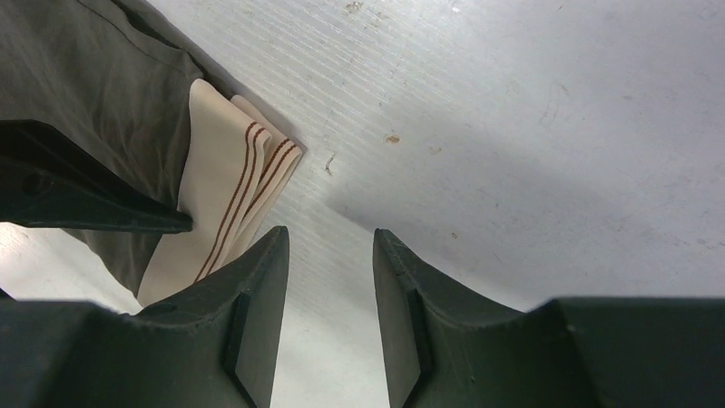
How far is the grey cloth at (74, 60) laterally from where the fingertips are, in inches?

4.7in left

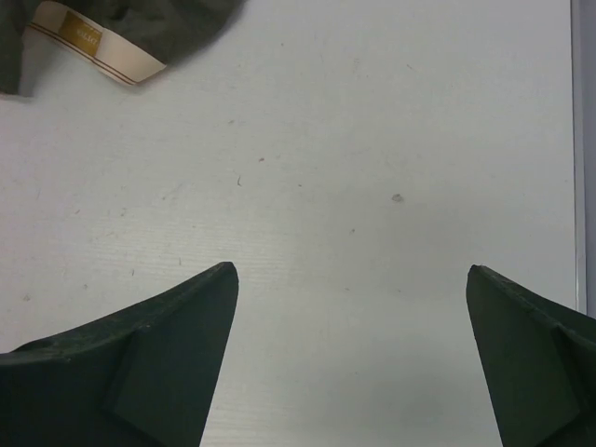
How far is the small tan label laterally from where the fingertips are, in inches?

10.0in left

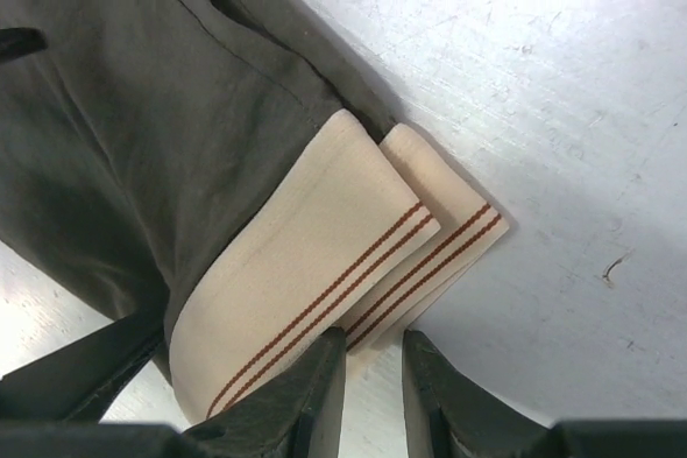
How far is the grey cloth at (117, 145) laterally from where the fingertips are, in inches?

3.2in left

